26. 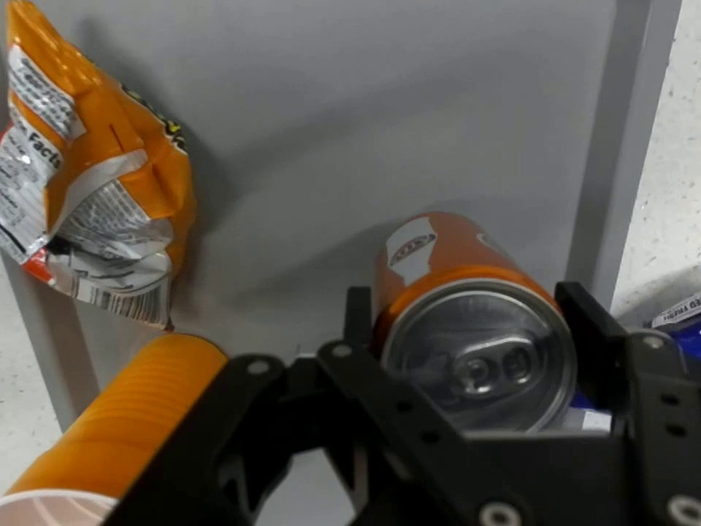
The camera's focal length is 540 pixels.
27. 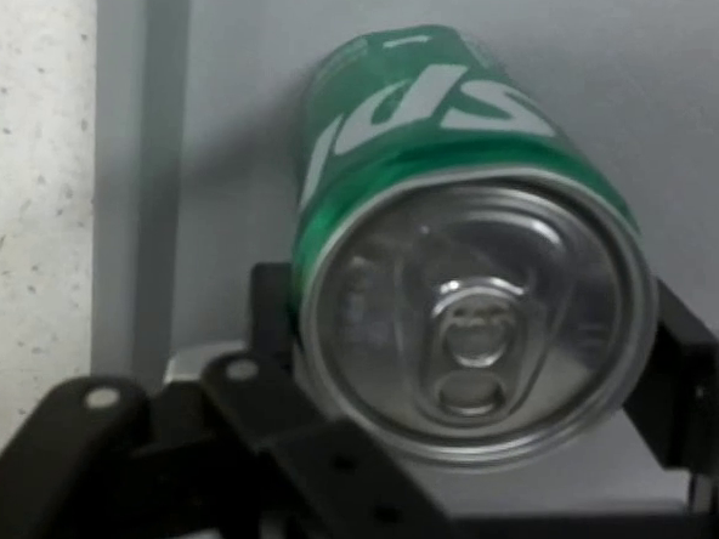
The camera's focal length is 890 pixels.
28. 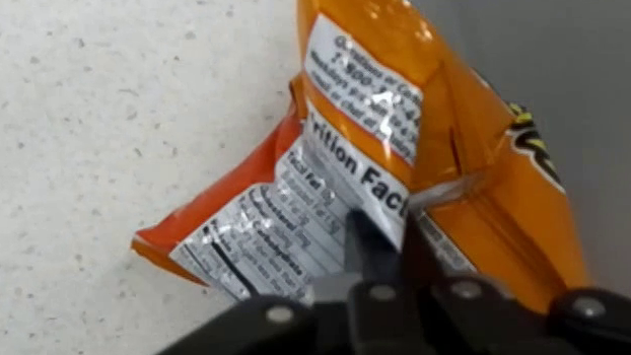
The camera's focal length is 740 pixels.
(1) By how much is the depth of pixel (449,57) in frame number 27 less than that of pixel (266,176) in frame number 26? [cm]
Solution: 7.9 cm
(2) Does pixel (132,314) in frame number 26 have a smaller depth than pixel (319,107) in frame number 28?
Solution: no
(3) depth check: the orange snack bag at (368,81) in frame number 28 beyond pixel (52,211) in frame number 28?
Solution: no
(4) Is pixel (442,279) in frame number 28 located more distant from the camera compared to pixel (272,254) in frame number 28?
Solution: no
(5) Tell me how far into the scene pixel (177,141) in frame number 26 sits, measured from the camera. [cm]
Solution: 22.8 cm
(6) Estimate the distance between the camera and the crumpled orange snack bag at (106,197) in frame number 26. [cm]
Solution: 21.4 cm
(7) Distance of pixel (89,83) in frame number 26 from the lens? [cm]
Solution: 20.1 cm
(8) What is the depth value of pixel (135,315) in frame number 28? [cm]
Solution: 25.3 cm
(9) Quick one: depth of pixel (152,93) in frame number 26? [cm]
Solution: 24.7 cm
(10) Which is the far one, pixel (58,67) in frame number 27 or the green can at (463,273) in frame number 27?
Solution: pixel (58,67) in frame number 27
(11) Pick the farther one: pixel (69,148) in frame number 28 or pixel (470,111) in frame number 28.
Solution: pixel (69,148) in frame number 28
